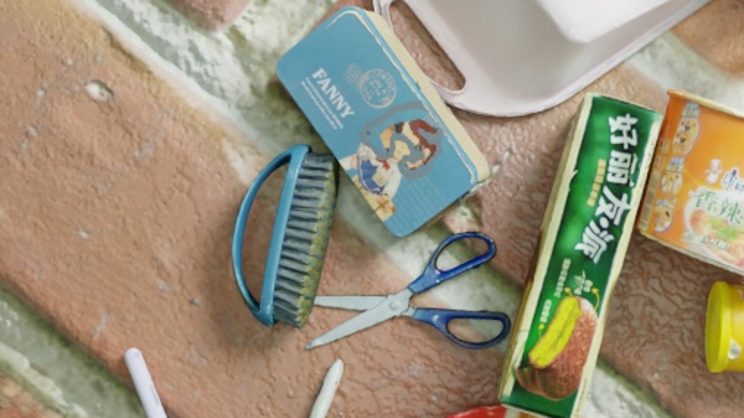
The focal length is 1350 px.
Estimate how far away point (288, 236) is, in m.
1.012
